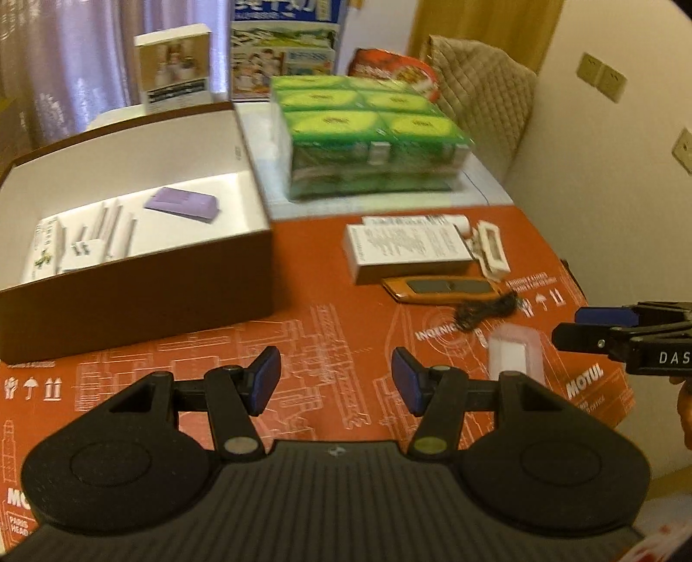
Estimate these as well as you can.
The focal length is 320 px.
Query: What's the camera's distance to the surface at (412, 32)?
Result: roughly 61.5 cm
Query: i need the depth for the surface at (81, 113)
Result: roughly 107.5 cm
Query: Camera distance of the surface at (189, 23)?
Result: roughly 99.9 cm
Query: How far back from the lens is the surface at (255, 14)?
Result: roughly 44.5 cm
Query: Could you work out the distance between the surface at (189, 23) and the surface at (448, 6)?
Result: roughly 113.1 cm
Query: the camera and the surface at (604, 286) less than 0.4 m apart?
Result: no
